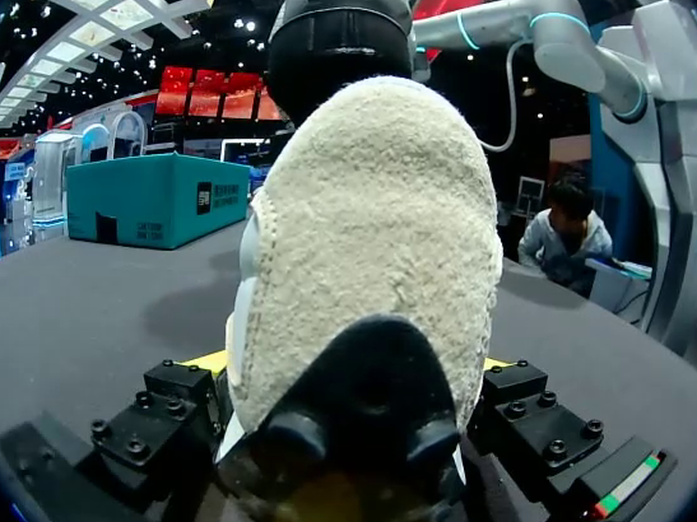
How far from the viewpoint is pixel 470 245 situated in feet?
0.18

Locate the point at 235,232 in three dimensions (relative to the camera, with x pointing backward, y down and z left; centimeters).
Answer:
(-49.6, -5.5, 22.3)

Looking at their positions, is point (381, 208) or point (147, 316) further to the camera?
point (147, 316)

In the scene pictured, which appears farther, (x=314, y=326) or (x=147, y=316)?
(x=147, y=316)

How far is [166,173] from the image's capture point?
11.94 inches

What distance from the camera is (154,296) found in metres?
0.20

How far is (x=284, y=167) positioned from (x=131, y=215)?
1.354ft

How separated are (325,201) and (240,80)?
5.82m

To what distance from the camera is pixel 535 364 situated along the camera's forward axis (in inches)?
5.83

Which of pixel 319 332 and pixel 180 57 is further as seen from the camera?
pixel 180 57

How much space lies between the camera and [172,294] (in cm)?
20.7

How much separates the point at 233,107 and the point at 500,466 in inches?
224.68

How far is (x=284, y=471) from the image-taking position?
1.71 inches

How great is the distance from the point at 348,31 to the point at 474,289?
0.379ft

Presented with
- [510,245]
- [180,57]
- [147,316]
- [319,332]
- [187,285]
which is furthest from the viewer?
[180,57]

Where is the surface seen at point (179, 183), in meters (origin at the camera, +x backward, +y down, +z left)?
(-0.325, -0.110, 0.247)

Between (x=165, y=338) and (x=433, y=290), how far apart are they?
174mm

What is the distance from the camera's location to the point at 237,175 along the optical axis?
0.56m

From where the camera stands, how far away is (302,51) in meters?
0.09

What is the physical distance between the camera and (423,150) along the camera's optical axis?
0.182ft

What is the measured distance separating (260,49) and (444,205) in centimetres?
595.9

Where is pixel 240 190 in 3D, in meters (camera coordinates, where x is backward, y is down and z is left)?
(-0.596, -0.168, 0.261)

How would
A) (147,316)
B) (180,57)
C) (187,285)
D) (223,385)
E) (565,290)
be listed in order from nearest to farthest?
(223,385)
(147,316)
(187,285)
(565,290)
(180,57)
